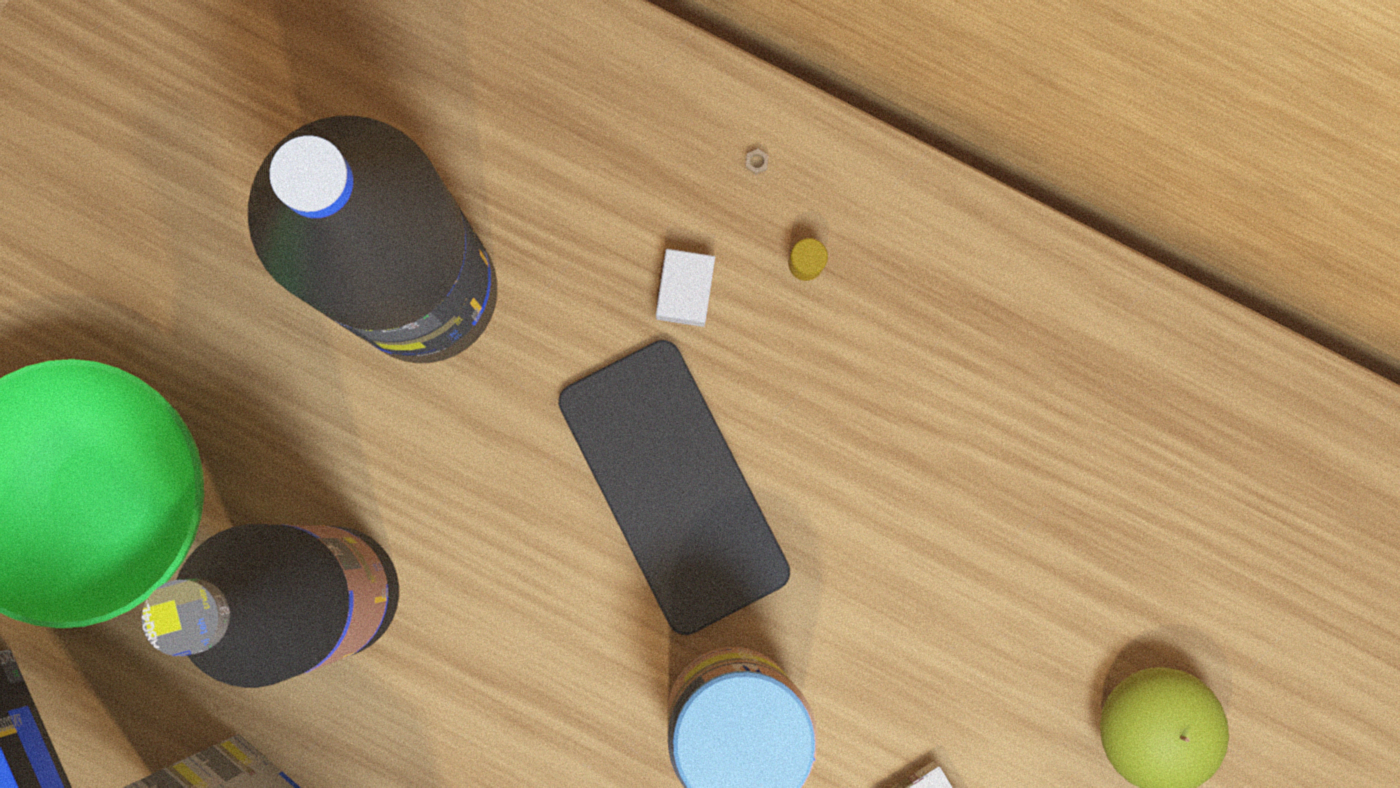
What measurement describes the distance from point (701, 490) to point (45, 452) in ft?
1.244

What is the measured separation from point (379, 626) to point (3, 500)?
0.759ft

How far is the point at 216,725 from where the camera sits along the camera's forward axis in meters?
0.944

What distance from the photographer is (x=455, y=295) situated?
830mm

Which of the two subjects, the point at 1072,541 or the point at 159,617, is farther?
the point at 1072,541

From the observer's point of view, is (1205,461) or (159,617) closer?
(159,617)

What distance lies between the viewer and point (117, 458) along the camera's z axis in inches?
37.50

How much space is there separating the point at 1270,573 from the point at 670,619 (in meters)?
0.352

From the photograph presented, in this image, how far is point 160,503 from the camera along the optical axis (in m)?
0.949

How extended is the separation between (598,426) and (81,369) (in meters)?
0.289

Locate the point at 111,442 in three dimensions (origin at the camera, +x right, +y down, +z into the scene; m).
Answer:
(-0.341, 0.028, 0.953)

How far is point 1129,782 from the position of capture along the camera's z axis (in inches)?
36.28

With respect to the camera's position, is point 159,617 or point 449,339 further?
point 449,339

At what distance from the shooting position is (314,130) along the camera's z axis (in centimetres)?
72.1

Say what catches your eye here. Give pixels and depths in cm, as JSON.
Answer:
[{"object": "bottle", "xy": [372, 238], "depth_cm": 70.2}, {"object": "jar", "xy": [739, 724], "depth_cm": 80.2}]

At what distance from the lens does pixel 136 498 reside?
951 millimetres

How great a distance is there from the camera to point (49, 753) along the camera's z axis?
3.053 ft

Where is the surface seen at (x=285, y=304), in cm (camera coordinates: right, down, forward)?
(-24.3, -5.3, 96.6)
